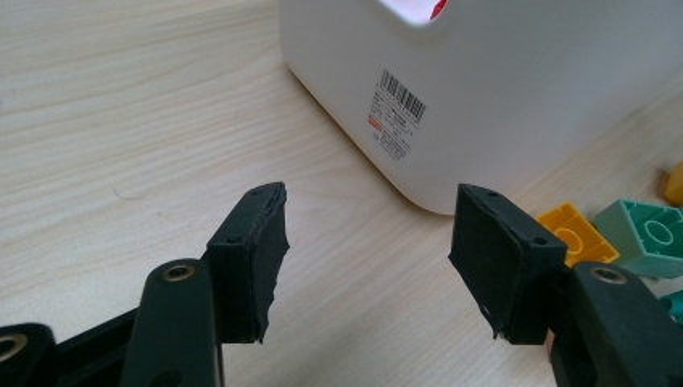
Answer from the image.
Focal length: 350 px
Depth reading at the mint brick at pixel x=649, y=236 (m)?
0.166 metres
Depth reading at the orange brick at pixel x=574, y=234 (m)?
0.160 metres
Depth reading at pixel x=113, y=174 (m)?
0.168 metres
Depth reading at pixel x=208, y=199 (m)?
0.168 metres
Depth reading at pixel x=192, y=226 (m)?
0.159 metres
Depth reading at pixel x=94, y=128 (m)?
0.182 metres
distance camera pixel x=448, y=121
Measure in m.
0.127 metres
